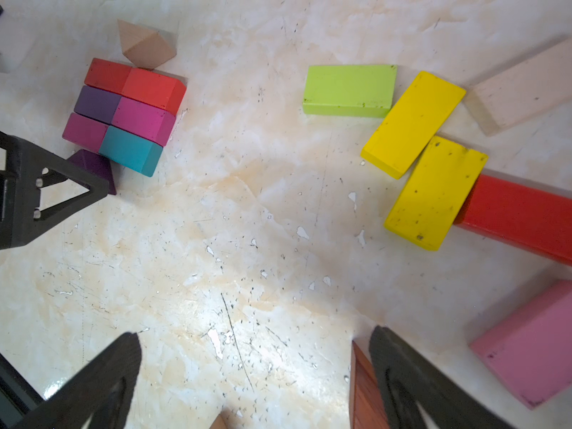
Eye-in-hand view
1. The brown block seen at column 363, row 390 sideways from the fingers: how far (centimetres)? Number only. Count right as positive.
5.9
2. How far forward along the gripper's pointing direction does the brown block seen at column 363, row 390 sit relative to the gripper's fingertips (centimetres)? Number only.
1.4
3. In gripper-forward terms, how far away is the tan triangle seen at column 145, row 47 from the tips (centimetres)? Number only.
20.5
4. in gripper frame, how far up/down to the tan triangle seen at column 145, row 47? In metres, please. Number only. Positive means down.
-0.112
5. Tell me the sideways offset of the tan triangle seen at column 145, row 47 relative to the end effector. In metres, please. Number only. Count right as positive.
-0.105
